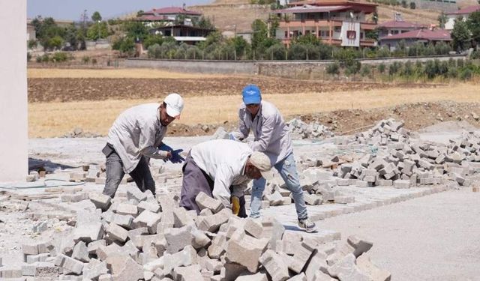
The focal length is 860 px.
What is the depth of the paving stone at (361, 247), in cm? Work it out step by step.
Edge pixels: (352, 252), (372, 242)
Real size ~ 19.4 cm
Apparent size = sqrt((372 - 352)**2 + (252 - 242)**2) = 22 px
Depth = focal length * real size / apparent size = 860 * 19.4 / 22 = 758.4 cm
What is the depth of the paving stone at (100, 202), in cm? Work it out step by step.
Edge pixels: (89, 199), (112, 199)
Real size ~ 23.9 cm
Apparent size = 112 - 89 = 23 px
Depth = focal length * real size / apparent size = 860 * 23.9 / 23 = 893.7 cm
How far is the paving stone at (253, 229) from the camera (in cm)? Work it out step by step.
Edge pixels: (244, 225), (263, 231)
Real size ~ 16.7 cm
Apparent size = sqrt((263 - 244)**2 + (231 - 225)**2) = 20 px
Depth = focal length * real size / apparent size = 860 * 16.7 / 20 = 718.1 cm
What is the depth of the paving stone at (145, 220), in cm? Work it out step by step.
Edge pixels: (133, 220), (156, 228)
Real size ~ 24.2 cm
Apparent size = sqrt((156 - 133)**2 + (228 - 220)**2) = 24 px
Depth = focal length * real size / apparent size = 860 * 24.2 / 24 = 867.2 cm
